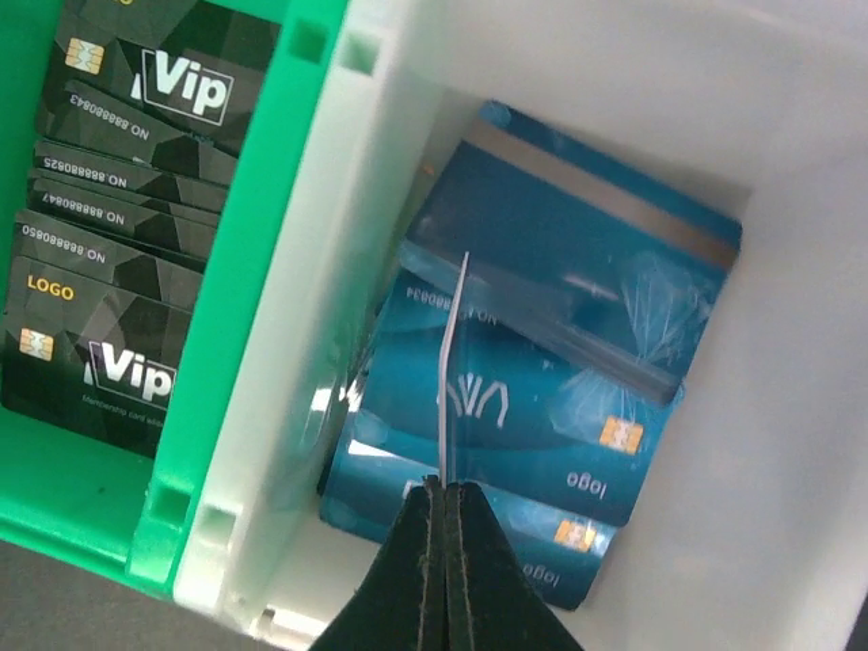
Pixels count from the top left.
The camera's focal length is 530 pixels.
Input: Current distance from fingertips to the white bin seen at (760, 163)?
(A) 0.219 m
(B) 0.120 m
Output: (B)
